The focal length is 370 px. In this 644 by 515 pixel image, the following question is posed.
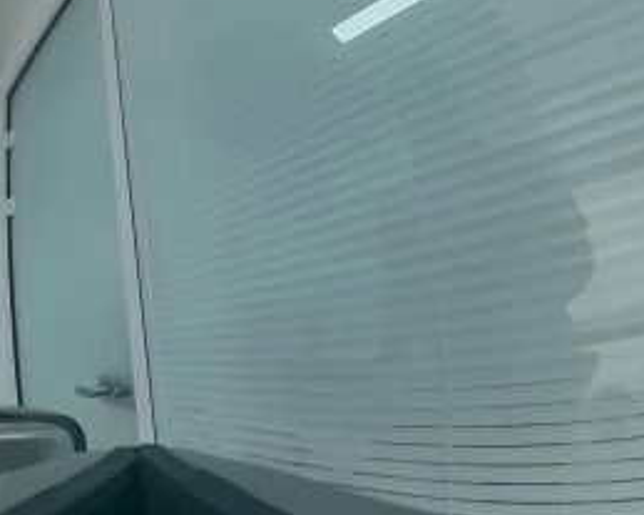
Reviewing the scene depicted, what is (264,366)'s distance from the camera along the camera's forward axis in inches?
22.58

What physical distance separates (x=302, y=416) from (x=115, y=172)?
607 mm

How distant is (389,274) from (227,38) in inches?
18.61

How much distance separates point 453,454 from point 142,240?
2.056 feet

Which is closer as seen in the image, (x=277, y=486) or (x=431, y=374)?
(x=277, y=486)

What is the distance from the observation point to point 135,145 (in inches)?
28.12

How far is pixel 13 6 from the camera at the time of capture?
1.15 m

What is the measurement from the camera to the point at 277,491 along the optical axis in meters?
0.08

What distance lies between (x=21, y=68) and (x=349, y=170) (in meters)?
1.46

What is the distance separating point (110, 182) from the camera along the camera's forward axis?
75.5cm

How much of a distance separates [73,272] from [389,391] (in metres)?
0.82

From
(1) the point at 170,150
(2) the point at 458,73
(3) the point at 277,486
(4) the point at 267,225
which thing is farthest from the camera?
(1) the point at 170,150

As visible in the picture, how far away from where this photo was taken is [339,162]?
0.52m

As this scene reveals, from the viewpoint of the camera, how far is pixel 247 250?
59.1 centimetres

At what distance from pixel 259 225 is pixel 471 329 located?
1.040 feet

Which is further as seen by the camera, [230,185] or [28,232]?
[28,232]

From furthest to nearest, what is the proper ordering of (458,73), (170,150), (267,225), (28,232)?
(28,232)
(170,150)
(267,225)
(458,73)

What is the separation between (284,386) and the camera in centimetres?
55.8

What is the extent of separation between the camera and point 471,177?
17.94 inches

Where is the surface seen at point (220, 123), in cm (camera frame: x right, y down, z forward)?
(-15.9, -23.1, 61.2)

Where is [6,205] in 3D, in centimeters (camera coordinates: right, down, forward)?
(-121.6, -22.3, 111.6)

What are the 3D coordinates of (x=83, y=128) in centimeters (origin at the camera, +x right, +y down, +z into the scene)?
(-60.3, -36.2, 82.8)

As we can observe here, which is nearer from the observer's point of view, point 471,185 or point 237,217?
point 471,185
